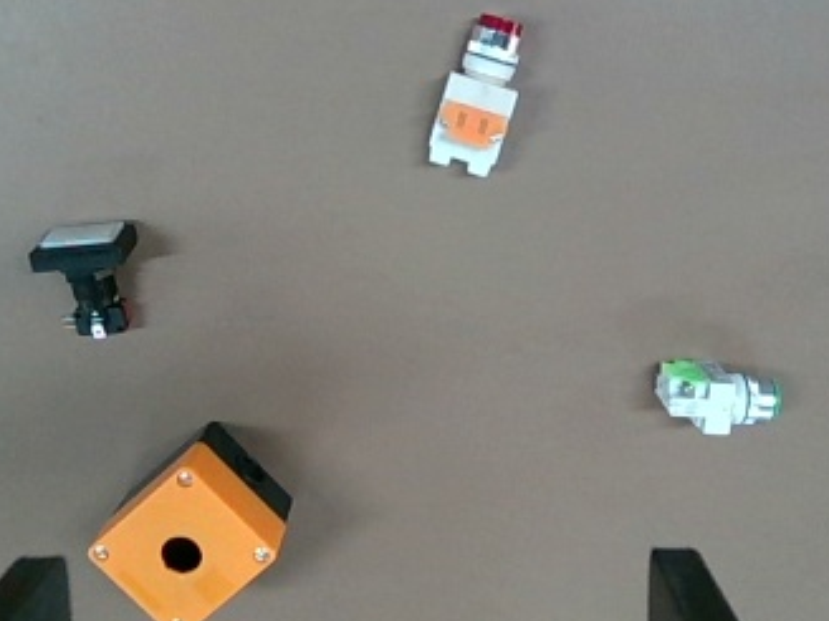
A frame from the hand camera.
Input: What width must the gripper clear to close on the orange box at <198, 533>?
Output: 9.4 centimeters
